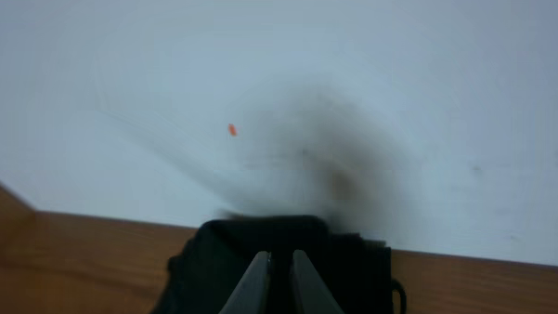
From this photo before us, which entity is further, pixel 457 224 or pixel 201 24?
pixel 457 224

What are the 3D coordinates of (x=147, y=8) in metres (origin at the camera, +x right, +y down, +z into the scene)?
(-0.079, -0.088, 0.178)

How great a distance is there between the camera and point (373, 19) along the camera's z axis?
0.155 metres

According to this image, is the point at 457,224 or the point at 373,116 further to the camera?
the point at 457,224

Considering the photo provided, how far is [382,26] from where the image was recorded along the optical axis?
0.156 meters

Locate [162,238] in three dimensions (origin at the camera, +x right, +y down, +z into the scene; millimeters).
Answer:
(-145, 100, 369)

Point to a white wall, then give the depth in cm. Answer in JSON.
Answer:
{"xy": [273, 85], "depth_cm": 19.7}

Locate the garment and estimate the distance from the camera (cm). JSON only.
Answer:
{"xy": [347, 271], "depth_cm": 26.2}

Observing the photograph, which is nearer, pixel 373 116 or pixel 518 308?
pixel 373 116

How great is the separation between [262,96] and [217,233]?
13.4 cm

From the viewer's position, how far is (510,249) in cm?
26.8

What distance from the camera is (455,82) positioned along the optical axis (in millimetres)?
168

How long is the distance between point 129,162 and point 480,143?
300 mm

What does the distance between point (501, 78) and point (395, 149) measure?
0.073 m

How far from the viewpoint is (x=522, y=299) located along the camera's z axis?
269mm

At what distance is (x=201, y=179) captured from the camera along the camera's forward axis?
29.5cm

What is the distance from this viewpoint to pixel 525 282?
0.277m

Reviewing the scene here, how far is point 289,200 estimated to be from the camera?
0.286m

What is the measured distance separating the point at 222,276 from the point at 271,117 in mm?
136
